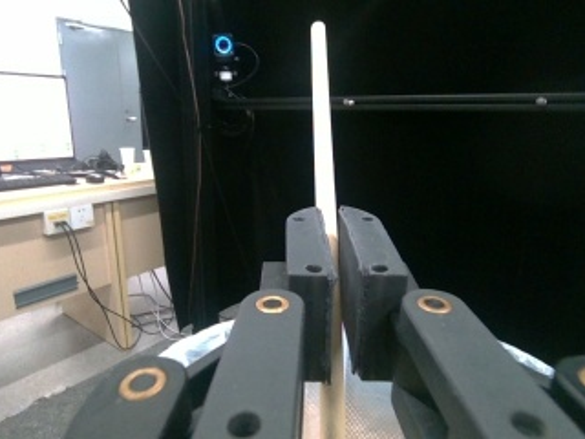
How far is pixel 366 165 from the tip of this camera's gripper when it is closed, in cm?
116.6

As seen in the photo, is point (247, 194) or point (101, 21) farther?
point (101, 21)

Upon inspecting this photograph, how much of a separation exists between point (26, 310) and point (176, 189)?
0.687m

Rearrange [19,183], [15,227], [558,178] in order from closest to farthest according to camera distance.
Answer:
[558,178] → [15,227] → [19,183]

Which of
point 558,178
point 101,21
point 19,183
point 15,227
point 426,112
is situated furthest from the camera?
point 101,21

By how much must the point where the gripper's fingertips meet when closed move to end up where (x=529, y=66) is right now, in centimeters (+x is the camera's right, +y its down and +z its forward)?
(54.1, -36.2, 80.4)

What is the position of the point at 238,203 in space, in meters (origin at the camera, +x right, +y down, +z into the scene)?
(-0.222, -0.064, 1.635)

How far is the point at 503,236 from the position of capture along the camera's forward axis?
3.397 feet

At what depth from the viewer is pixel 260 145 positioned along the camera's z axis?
1.529m

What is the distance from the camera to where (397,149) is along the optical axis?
116.8 cm

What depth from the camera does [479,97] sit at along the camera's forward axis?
987 millimetres

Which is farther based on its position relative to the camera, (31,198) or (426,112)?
(31,198)

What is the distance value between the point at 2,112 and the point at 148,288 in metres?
1.035

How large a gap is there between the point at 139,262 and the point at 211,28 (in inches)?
39.75

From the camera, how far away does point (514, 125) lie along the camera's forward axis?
964 mm

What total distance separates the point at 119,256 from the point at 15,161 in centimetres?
57.9

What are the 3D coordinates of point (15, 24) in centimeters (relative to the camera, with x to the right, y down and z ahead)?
(-258.7, -181.9, 365.6)

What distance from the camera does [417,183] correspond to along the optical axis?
3.779 ft

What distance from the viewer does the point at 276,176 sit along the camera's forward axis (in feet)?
4.959

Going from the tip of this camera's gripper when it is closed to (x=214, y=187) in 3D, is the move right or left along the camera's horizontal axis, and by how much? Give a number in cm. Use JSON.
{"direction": "left", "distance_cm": 31.2}

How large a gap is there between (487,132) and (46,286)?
5.072ft

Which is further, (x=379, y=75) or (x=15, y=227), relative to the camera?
(x=15, y=227)

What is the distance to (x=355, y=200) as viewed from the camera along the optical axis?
1302 millimetres

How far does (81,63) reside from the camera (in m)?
4.363

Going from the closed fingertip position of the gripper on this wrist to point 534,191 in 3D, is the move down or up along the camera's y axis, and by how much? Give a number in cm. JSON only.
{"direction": "up", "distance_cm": 7.7}

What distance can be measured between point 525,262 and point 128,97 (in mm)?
4914

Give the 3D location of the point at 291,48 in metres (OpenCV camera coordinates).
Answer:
(-0.003, -0.571, 1.323)
